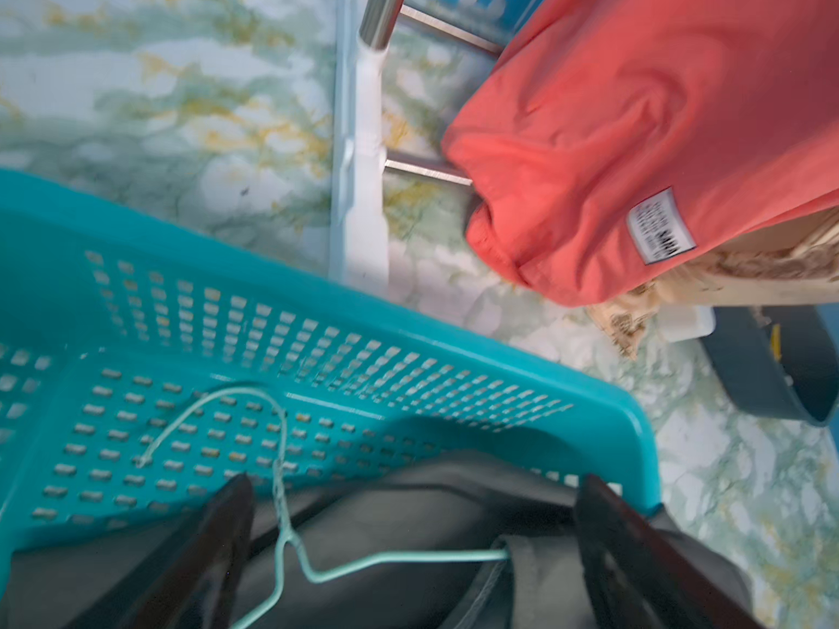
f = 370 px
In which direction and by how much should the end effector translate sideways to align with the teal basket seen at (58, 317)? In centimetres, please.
16 to the left
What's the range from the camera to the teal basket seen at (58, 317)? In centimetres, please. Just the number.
17
